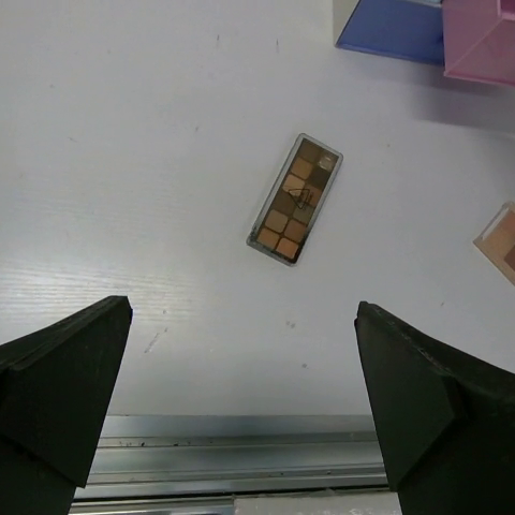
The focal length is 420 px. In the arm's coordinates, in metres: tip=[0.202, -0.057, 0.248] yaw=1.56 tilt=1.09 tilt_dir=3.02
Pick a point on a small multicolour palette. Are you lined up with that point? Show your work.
Small multicolour palette: pixel (284, 222)
Where the gripper would land if lowered straight down: (196, 331)
Gap right in the image ≈ 0.081 m
Gap up in the image ≈ 0.104 m
Image right, in the arm's axes = (cos(yaw), sin(yaw)) = (cos(1.56), sin(1.56)) = (0.011, 1.000)
Image up, in the arm's axes = (-sin(yaw), cos(yaw)) = (-1.000, 0.011)
Move = gap right × image right + gap up × image up = 0.081 × (0.011, 1.000) + 0.104 × (-1.000, 0.011) = (-0.103, 0.082) m
Target = tip + move = (0.202, -0.057) + (-0.103, 0.082) = (0.099, 0.025) m
Distance to move = √((-0.103)² + 0.082²) = 0.132 m
Lined up (within 0.02 m)? 0.132 ≥ 0.02, so no
